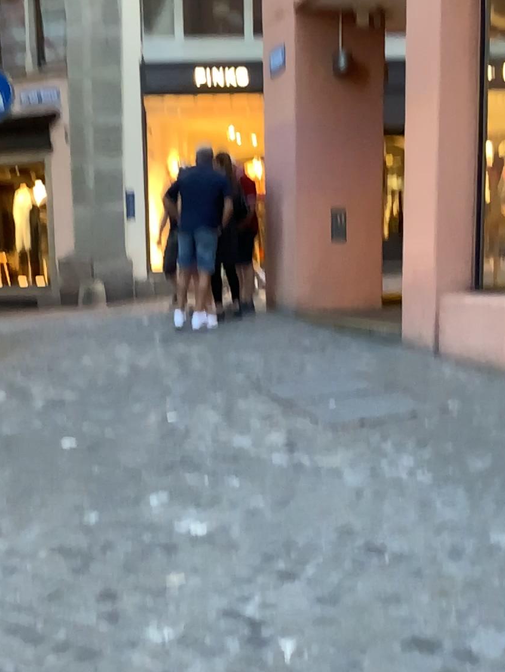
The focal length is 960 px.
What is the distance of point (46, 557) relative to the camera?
3570mm

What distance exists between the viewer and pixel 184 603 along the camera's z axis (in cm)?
305

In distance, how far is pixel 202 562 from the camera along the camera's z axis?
3397 mm

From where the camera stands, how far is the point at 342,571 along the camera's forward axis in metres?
3.21

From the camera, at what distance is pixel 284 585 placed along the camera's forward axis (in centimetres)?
314

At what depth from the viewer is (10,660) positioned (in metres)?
2.72

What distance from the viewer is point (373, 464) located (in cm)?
457

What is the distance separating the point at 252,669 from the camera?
2.56 metres
